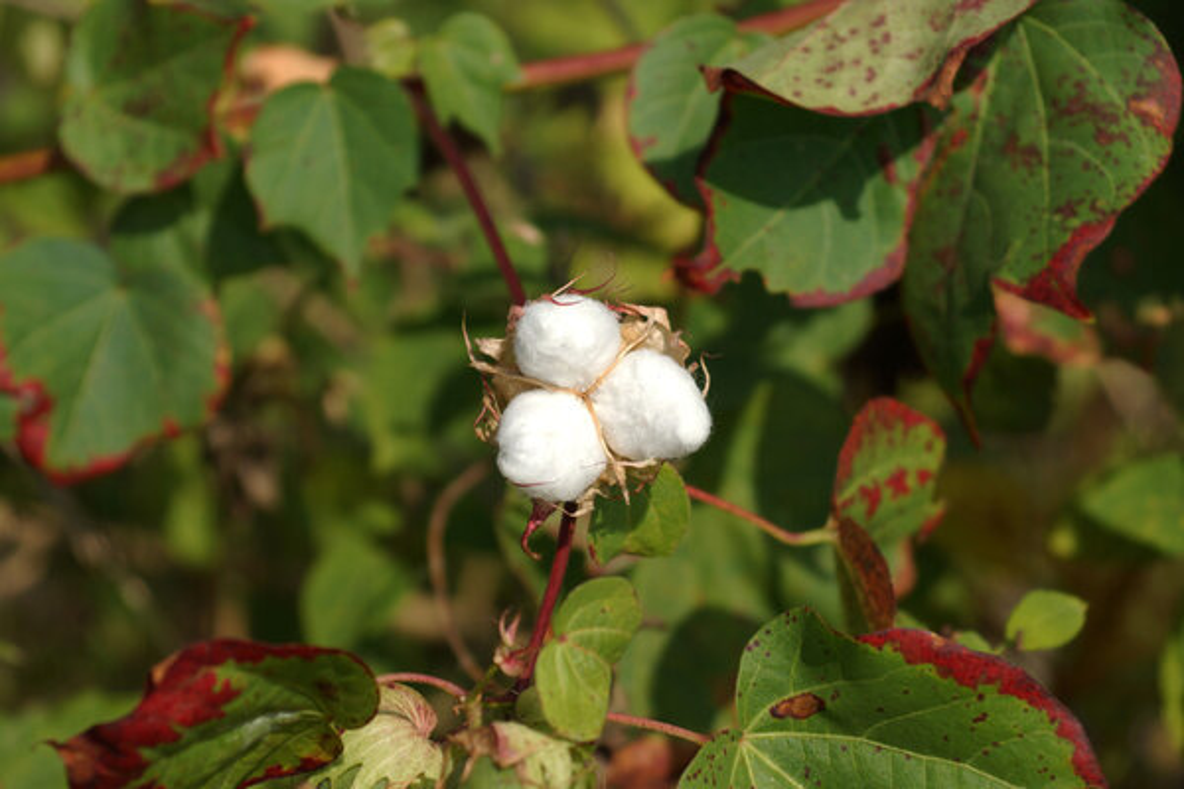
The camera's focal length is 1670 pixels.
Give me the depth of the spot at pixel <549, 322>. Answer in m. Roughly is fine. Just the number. 0.40
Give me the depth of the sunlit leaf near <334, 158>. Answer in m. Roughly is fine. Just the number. 0.56
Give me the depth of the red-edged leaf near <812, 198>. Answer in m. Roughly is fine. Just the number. 0.51
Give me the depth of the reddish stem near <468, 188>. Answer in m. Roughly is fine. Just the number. 0.54
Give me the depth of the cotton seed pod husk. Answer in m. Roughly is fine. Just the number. 0.42
